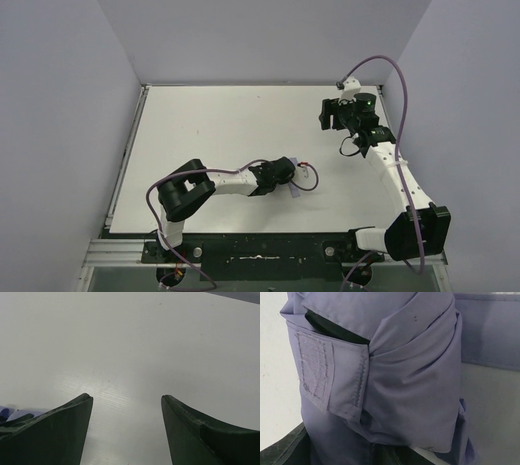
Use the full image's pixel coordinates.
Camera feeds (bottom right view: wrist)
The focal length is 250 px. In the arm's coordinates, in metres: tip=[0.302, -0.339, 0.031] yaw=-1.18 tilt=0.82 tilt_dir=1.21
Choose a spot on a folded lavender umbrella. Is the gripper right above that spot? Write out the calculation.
Folded lavender umbrella: at (377, 362)
Going straight down, the gripper lands at: (366, 414)
Gap right in the image ≈ 0.033 m
Gap up in the image ≈ 0.047 m
Image right, in the arm's axes = (cos(yaw), sin(yaw)) = (cos(-1.18), sin(-1.18)) = (0.381, -0.925)
Image up, in the arm's axes = (-sin(yaw), cos(yaw)) = (0.925, 0.381)
Move = gap right × image right + gap up × image up = 0.033 × (0.381, -0.925) + 0.047 × (0.925, 0.381) = (0.056, -0.013) m
Target = tip + move = (0.302, -0.339) + (0.056, -0.013) = (0.358, -0.352) m
Distance to move = √(0.056² + (-0.013)²) = 0.057 m
Lined up (within 0.02 m)? 0.057 ≥ 0.02, so no
